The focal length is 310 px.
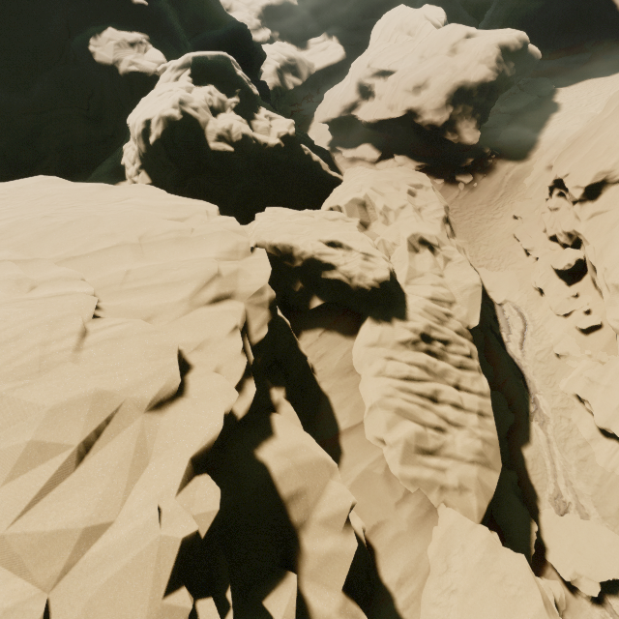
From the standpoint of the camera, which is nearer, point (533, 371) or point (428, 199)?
point (533, 371)

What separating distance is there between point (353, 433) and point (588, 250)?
47.4ft

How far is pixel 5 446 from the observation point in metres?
4.48

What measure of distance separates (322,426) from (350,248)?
22.2 feet

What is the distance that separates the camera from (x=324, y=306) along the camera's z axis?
12.0 meters

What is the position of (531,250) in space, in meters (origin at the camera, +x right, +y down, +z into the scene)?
(12.93, -3.47, 18.03)

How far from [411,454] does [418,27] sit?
35305 mm

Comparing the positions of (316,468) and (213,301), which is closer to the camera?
(316,468)

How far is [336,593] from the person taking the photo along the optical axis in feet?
19.6

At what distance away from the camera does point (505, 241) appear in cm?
1947

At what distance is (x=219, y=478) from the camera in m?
5.91

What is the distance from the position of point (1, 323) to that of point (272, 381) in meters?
5.63

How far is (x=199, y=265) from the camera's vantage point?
8617 mm

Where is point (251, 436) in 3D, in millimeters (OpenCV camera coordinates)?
(-1252, 2767, 6734)

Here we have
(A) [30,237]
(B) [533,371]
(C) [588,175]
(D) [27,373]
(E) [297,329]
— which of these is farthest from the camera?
(C) [588,175]

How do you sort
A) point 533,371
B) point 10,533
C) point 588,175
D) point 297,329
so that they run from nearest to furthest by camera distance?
point 10,533
point 297,329
point 533,371
point 588,175

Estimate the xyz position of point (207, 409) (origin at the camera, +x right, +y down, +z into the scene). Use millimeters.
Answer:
(-1884, 1848, 5715)

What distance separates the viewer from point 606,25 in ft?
98.4

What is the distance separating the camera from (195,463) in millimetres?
5211

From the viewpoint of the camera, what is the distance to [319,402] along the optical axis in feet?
33.5

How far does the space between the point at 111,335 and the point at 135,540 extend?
3.58 meters

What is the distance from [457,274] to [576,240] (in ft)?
25.8

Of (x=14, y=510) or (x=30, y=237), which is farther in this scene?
(x=30, y=237)
